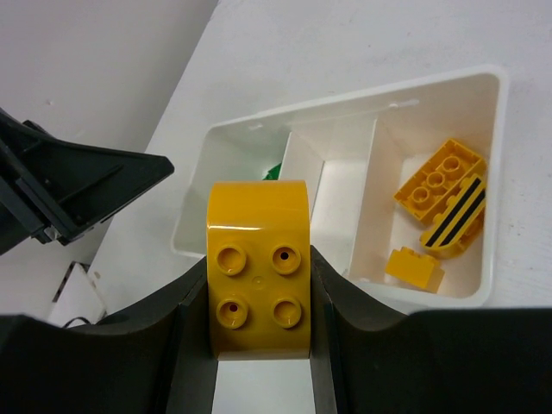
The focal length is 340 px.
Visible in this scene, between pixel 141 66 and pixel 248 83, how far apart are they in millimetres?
312

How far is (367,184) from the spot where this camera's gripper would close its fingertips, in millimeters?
130

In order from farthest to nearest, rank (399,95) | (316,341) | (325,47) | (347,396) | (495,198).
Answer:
(325,47) → (399,95) → (495,198) → (316,341) → (347,396)

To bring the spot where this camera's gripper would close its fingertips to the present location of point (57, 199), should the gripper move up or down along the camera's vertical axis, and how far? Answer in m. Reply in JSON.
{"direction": "up", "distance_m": 0.026}

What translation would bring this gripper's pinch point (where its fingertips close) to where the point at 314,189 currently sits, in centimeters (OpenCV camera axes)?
(4.3, -4.0, 19.9)

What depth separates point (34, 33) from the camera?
0.56 m

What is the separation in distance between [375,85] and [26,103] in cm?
58.4

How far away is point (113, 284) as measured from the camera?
0.58 m

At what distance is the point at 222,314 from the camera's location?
0.322ft

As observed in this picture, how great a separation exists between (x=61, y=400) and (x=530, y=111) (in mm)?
321

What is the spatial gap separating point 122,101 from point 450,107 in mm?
647

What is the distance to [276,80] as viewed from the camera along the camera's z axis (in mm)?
470

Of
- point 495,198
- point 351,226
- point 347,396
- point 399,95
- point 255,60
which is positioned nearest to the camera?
point 347,396

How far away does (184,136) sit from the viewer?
1.922 feet

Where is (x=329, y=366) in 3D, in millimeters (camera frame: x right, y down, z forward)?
(11, 34, 73)

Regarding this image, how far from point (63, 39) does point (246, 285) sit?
692mm

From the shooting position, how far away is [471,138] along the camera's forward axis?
250 mm

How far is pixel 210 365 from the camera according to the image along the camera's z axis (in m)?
0.11

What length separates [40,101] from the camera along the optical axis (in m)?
0.59

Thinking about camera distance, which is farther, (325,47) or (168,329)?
(325,47)

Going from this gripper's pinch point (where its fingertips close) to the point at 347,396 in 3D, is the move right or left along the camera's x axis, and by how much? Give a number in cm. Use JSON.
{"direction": "right", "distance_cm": 1.9}

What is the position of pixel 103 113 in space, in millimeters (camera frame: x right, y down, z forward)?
(-344, -190, 668)

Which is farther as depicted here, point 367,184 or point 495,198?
point 367,184

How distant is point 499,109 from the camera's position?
0.592 ft

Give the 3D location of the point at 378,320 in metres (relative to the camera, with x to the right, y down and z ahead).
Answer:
(0.021, 0.023, 0.070)

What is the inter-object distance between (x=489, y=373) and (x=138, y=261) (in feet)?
1.90

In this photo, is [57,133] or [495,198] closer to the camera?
[495,198]
